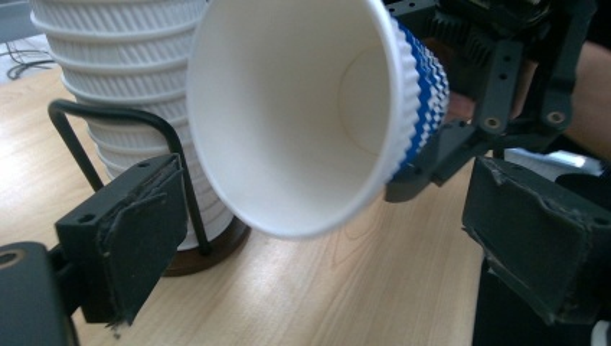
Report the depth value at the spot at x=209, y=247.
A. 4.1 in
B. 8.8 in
B
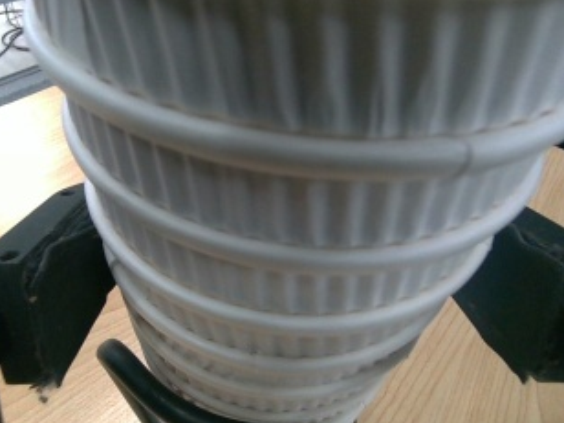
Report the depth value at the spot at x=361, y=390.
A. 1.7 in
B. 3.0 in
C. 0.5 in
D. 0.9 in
B
